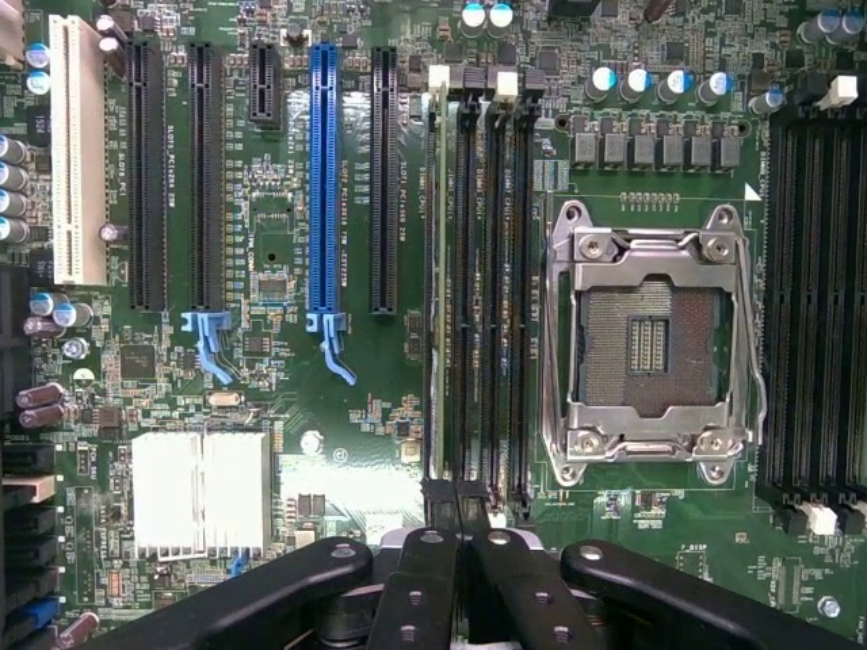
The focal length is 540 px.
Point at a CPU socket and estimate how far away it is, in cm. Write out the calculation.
Position in the image: (652, 378)
Edge pixels: (653, 230), (653, 461)
Size in pixels = 461 - 230 = 231 px
True size ≈ 8.2 cm
Depth = focal length × true size / size in pixels = 540 × 8.2 / 231 = 19.2 cm
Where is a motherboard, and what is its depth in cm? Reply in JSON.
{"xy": [342, 256], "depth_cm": 18.8}
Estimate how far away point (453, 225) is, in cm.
18.8
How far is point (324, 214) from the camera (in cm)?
18.3
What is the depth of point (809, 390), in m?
0.194
